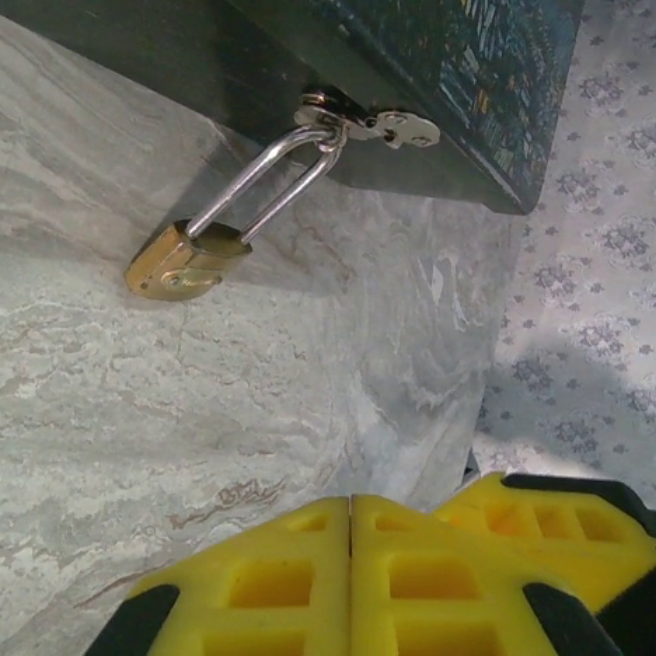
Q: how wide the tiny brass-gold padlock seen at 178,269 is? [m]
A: roughly 0.031m
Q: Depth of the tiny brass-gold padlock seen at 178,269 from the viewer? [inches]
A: Roughly 6.2in.
